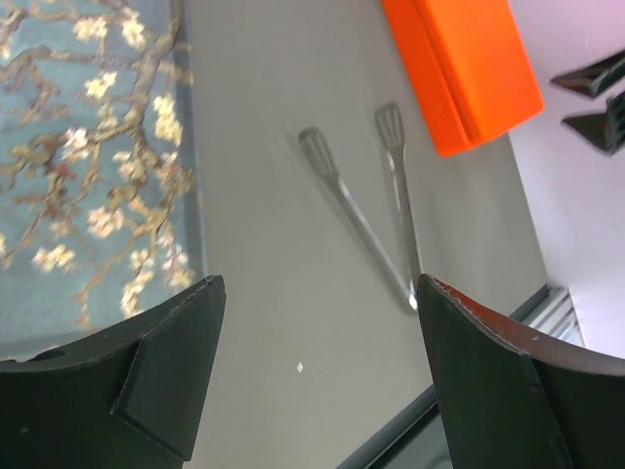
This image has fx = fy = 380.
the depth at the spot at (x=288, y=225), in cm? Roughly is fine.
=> ~40 centimeters
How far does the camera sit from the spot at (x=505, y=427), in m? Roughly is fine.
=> ~0.08 meters
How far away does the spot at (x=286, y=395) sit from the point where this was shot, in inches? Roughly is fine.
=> ~15 inches
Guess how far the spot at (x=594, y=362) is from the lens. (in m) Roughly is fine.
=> ~0.07 meters
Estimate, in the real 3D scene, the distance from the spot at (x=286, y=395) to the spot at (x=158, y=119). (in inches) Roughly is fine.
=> ~11 inches
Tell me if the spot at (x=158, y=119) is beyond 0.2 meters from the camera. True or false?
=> True
